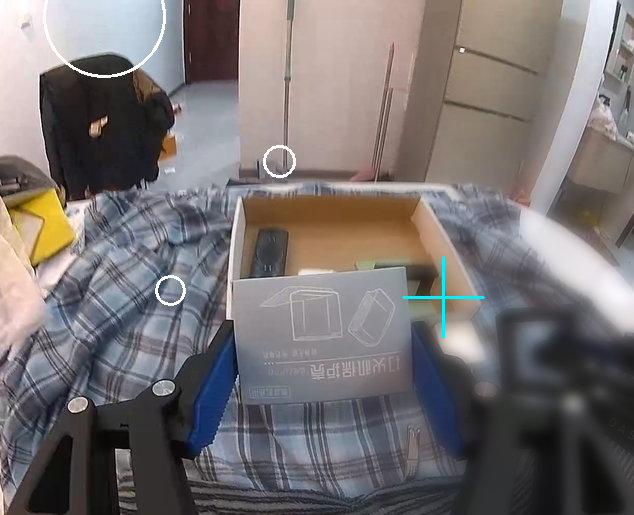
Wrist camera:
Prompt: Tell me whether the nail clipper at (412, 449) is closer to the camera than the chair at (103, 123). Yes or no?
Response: yes

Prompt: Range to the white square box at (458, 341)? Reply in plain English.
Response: It's 27.7 centimetres away.

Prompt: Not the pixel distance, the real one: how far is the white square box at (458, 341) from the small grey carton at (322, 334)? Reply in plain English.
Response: It comes to 22.5 centimetres.

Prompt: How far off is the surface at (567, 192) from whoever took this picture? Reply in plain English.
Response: I'd estimate 198.9 centimetres.

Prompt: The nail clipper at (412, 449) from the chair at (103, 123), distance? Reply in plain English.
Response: Estimated: 149.6 centimetres.

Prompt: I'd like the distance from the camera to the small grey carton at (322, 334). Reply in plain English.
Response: Looks like 10.5 centimetres.

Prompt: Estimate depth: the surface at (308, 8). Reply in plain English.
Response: I'd say 122.4 centimetres.

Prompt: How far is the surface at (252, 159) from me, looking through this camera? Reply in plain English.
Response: Close to 180.2 centimetres.

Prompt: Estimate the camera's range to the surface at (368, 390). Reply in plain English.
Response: Estimated at 10.2 centimetres.

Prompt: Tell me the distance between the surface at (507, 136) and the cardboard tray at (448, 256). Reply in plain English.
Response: About 131.5 centimetres.

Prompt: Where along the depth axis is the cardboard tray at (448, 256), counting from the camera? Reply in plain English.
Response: 34.5 centimetres or so.

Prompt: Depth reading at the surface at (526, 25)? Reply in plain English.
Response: 84.4 centimetres or so.

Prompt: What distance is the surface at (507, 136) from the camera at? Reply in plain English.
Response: Approximately 124.3 centimetres.

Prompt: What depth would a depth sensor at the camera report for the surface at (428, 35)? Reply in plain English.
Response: The depth is 120.7 centimetres.

